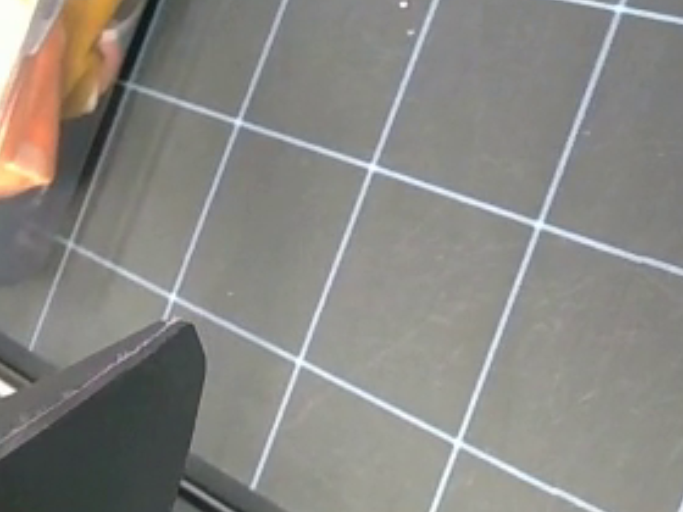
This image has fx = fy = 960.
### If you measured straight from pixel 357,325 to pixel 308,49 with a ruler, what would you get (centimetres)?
Around 16.3cm.

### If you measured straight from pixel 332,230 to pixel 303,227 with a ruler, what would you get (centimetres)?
Around 2.0cm.

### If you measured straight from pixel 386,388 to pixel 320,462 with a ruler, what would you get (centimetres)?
Around 5.3cm.

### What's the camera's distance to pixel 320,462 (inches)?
It's roughly 19.3in from the lens.

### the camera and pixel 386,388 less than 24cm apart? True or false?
false

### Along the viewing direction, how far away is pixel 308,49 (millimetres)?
It's roughly 545mm from the lens.

